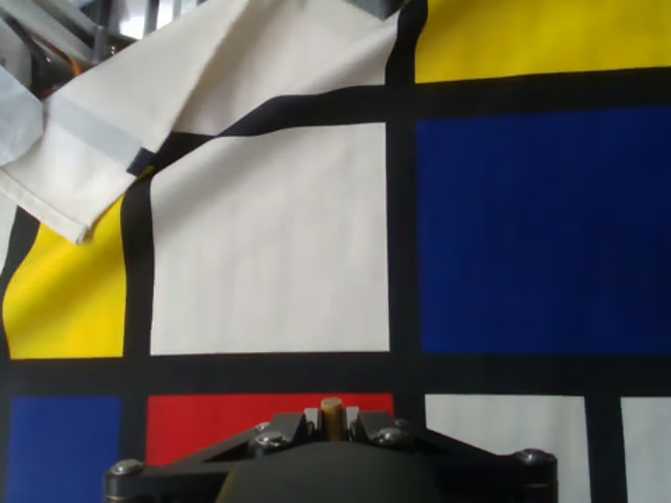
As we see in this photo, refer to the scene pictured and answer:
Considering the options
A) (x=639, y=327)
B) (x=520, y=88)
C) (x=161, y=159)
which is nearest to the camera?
(x=639, y=327)

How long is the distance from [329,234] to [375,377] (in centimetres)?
10.1

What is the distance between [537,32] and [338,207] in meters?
0.18

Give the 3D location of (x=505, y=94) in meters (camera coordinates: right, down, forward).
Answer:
(0.114, -0.106, 0.423)

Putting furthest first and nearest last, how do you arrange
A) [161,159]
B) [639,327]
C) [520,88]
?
[161,159] > [520,88] > [639,327]

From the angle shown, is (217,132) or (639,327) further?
(217,132)

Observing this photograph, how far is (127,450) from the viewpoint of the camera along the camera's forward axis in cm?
43.0

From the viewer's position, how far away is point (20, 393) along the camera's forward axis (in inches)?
17.70

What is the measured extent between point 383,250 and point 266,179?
0.10 meters

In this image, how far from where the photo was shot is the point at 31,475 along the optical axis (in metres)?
0.44

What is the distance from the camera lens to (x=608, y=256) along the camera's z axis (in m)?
0.40

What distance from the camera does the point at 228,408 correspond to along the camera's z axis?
423mm

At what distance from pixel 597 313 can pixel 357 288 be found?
15.2cm

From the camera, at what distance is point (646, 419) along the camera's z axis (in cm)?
38.0

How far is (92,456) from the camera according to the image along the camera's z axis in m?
0.43

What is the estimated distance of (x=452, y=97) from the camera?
16.89 inches

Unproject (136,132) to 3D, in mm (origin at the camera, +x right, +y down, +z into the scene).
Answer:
(-137, -82, 436)

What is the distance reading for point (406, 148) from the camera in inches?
16.92

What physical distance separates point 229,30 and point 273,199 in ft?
0.39

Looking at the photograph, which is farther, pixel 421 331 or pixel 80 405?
pixel 80 405

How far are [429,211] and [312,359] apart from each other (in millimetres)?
126

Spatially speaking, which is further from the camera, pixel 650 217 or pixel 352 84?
pixel 352 84

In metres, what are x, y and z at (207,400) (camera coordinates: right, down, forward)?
(-0.086, 0.100, 0.427)
